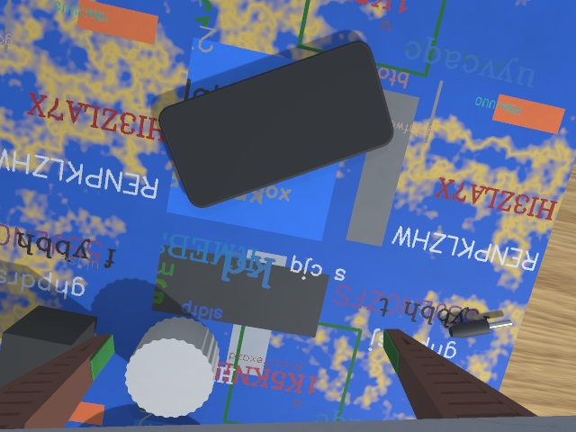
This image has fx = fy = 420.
Of the plug @ (475, 328) and the cube @ (41, 339), the camera is farther from the plug.
In this image, the depth of the phone @ (278, 124) is roughly twenty-seven centimetres.
The cap @ (173, 367) has a depth from the camera of twenty-seven centimetres.
Of point (521, 390) and point (62, 121), the one in front from the camera's view is point (62, 121).
